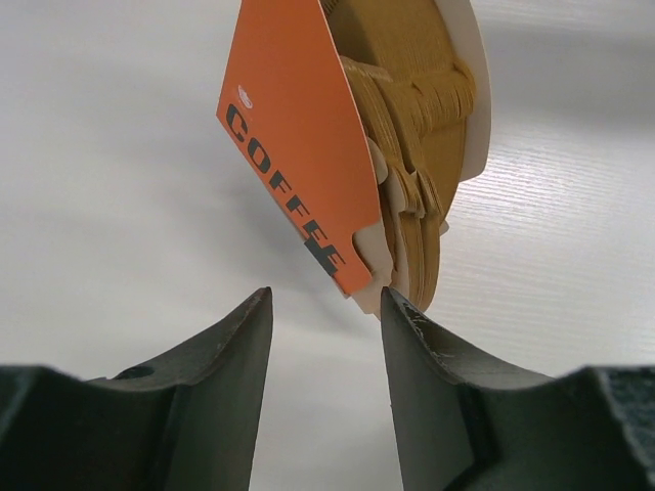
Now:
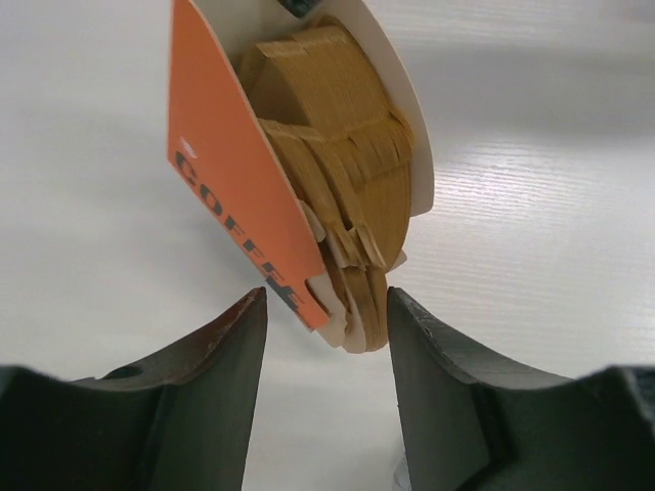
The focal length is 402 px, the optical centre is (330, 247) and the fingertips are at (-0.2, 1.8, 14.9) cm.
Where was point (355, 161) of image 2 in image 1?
[420, 107]
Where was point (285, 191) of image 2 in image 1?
[353, 126]
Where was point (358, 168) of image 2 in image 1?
[422, 114]
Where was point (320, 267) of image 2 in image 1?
[376, 214]
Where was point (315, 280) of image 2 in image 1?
[365, 232]
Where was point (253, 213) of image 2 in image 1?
[306, 162]
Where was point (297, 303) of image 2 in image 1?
[337, 265]
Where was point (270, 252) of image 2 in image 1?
[317, 207]
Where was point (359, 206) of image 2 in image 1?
[422, 151]
